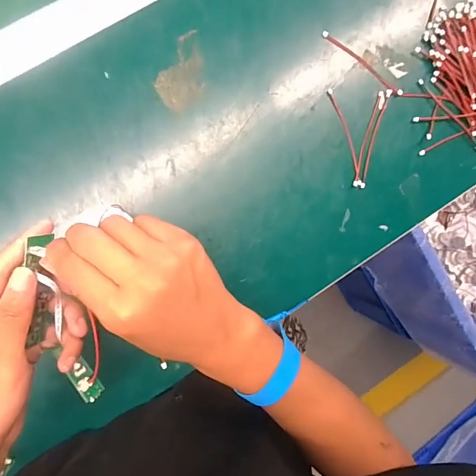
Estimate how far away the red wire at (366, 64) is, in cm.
40.8
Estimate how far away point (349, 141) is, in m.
0.406
